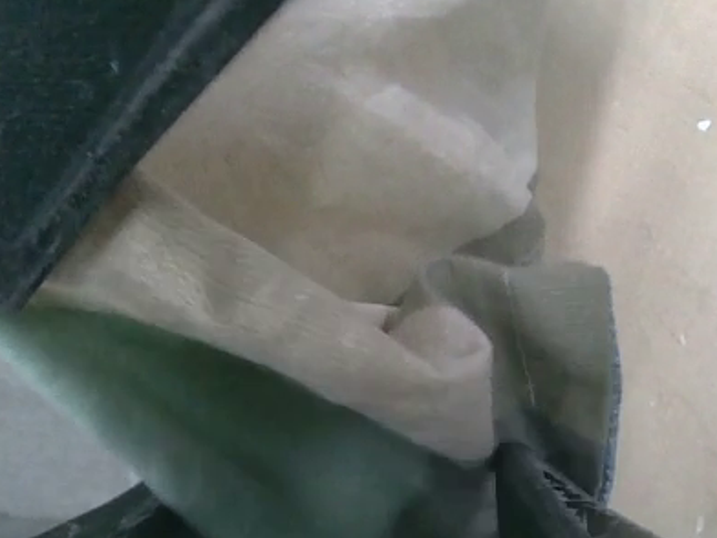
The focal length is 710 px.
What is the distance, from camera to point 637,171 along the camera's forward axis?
1.065ft

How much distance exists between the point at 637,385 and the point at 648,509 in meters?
0.056

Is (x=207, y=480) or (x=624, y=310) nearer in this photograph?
(x=207, y=480)

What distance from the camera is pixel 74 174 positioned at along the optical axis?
0.069 m

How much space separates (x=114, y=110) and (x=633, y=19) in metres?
0.325

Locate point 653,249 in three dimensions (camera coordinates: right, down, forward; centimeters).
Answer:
(13.4, -0.9, 31.7)

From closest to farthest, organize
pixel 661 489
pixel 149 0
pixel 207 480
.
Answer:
1. pixel 149 0
2. pixel 207 480
3. pixel 661 489

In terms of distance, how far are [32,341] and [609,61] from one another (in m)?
0.310

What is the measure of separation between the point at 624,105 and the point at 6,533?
331mm

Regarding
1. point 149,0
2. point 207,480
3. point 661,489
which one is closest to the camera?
point 149,0

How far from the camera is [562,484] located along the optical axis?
0.114 metres

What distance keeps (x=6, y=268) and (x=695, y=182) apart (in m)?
0.309

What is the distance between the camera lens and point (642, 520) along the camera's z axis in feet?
0.988

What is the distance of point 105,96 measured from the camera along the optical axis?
0.065m

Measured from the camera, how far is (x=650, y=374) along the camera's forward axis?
1.016 ft

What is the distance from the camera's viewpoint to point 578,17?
1.121ft

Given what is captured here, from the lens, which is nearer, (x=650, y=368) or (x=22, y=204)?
(x=22, y=204)

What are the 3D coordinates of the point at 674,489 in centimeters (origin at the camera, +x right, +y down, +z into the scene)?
(14.0, 9.8, 30.0)

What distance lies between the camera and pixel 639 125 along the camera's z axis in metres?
0.327

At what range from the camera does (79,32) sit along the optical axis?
0.061m

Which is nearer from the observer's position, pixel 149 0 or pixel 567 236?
pixel 149 0

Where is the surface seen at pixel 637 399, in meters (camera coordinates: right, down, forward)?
(0.126, 0.059, 0.309)
